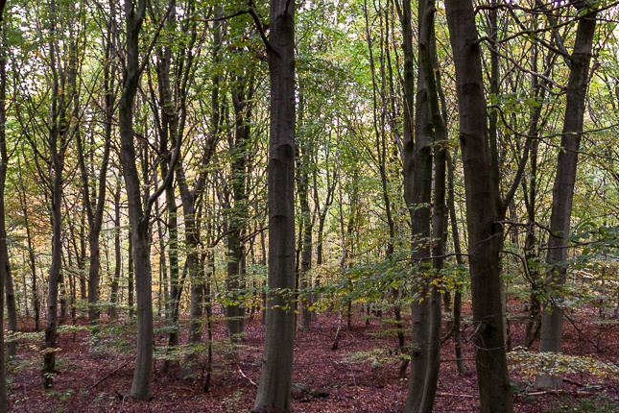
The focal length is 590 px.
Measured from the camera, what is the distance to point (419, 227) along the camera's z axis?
27.6ft

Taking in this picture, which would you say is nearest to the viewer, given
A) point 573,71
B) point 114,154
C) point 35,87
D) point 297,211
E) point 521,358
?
point 521,358

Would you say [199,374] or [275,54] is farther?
[199,374]

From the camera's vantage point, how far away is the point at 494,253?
18.8 feet

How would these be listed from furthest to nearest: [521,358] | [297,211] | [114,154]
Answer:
1. [114,154]
2. [297,211]
3. [521,358]

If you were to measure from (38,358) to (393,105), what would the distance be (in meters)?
11.5

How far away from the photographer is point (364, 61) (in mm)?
18437

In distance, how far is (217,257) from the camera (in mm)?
22829

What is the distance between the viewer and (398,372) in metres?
13.0

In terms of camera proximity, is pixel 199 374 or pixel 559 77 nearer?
pixel 199 374

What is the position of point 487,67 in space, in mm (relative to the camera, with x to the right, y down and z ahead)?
(4355, -3393, 15732)

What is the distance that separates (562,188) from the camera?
9792mm

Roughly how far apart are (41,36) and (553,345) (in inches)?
482

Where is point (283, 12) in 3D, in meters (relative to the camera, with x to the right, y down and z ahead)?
(-0.41, -2.64, 8.45)

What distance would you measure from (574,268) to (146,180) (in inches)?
387

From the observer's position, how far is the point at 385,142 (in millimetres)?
16092

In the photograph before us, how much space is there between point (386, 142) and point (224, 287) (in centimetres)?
616

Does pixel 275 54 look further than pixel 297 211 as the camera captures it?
No

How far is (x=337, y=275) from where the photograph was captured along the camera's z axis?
6.95m

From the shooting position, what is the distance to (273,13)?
847cm

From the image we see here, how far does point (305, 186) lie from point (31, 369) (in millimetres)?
9505

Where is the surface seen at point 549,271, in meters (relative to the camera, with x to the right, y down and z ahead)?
(2.53, 0.73, 6.55)

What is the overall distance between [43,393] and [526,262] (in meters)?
9.76
